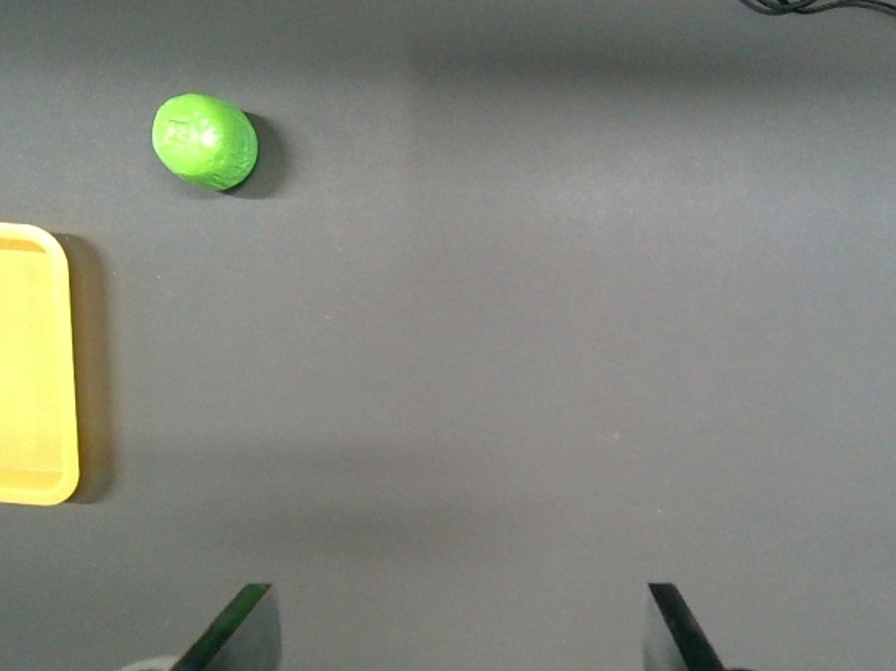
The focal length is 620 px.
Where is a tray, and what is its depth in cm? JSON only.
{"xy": [21, 481], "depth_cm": 60.3}
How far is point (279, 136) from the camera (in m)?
0.550
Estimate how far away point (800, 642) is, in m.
0.612
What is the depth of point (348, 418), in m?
0.592
